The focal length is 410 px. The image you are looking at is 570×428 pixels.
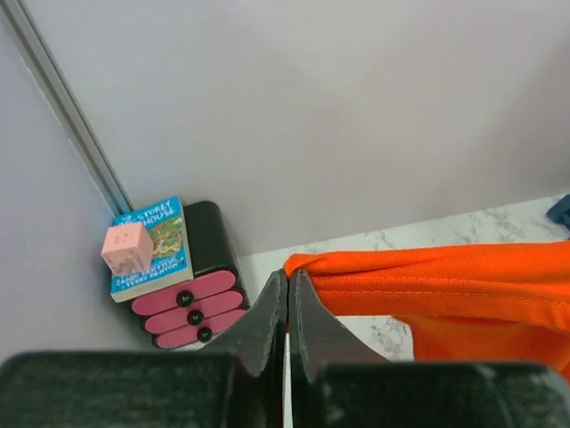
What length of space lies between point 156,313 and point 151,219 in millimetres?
173

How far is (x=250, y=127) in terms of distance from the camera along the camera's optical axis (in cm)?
74.4

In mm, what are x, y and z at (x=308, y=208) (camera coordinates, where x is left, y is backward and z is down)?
(-52, -885, -12)

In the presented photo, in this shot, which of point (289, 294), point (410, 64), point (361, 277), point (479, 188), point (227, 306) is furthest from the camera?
point (479, 188)

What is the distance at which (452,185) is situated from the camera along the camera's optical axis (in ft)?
2.923

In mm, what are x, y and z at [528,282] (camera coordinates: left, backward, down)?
(-90, -147, 25)

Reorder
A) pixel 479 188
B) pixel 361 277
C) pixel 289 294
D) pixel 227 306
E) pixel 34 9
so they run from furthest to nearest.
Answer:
pixel 479 188, pixel 227 306, pixel 34 9, pixel 361 277, pixel 289 294

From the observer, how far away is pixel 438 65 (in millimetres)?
707

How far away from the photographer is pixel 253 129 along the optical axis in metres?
0.746

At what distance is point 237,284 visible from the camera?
2.399 feet

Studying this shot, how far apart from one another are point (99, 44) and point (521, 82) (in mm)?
732

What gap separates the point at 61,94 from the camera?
648mm

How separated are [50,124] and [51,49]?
11.2 centimetres

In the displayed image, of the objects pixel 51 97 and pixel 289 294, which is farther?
pixel 51 97

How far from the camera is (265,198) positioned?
85.4 centimetres

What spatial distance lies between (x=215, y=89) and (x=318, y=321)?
65.4 cm

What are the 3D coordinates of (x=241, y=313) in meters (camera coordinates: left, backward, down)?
(0.084, -0.781, 0.191)

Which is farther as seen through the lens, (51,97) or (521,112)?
(521,112)

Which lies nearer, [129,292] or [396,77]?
[129,292]

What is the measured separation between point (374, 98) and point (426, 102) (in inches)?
4.04

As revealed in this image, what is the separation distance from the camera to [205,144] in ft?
2.480

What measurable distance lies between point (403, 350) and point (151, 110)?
2.007ft

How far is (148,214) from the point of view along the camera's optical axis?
775mm
